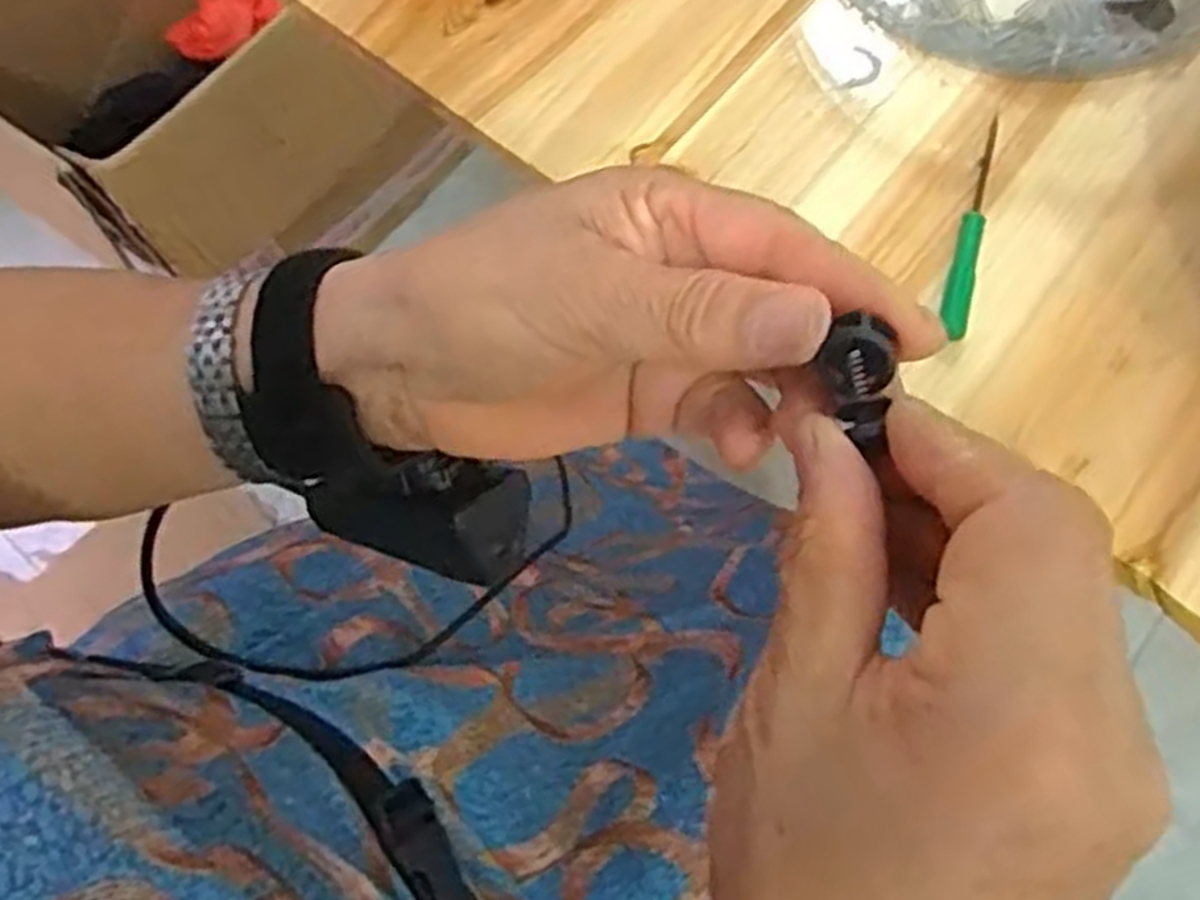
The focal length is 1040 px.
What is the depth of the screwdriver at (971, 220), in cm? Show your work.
Edge pixels: (993, 117), (949, 340)
True span across the view: about 8.1 cm
Apparent span = sqrt((993 - 949)^2 + (340 - 117)^2) = 227 px
Distance = focal length * true span / apparent span = 1040 * 8.1 / 227 = 37.1 cm
